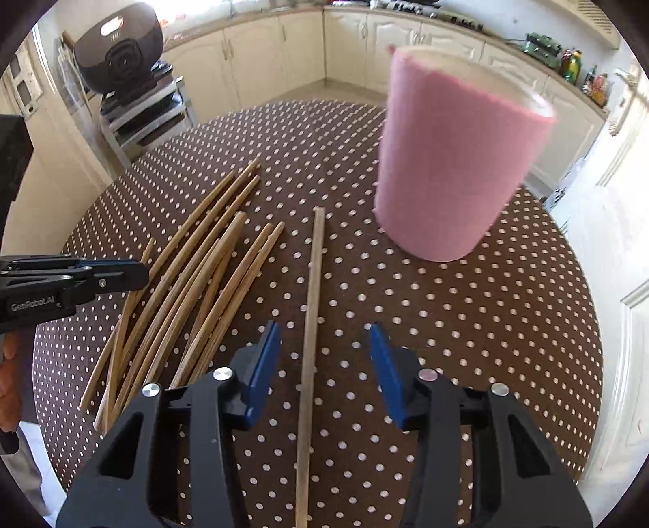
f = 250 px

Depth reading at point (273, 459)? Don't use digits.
ten centimetres
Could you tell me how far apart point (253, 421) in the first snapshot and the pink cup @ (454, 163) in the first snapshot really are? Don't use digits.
twelve centimetres
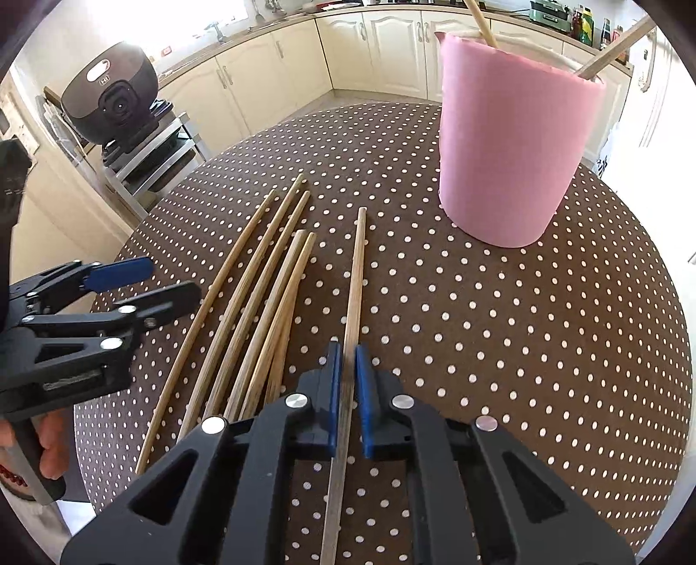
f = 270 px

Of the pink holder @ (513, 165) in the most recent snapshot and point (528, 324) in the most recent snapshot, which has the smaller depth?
the pink holder @ (513, 165) in the most recent snapshot
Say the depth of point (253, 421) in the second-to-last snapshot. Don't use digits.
seven centimetres
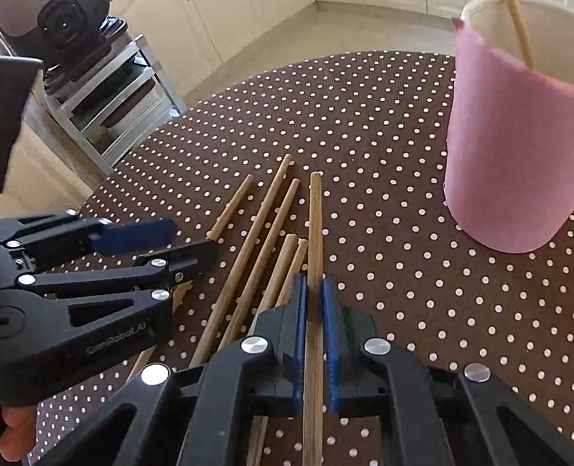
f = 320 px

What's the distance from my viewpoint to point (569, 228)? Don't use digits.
thirteen centimetres
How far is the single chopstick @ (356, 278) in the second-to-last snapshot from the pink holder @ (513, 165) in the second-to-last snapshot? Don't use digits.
ten centimetres
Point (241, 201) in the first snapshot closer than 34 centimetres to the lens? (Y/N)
Y
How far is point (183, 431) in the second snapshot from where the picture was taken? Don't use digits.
twelve centimetres
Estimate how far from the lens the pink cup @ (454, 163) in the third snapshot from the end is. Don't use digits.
nine centimetres
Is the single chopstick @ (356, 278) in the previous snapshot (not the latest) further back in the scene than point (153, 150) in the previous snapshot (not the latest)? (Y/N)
N
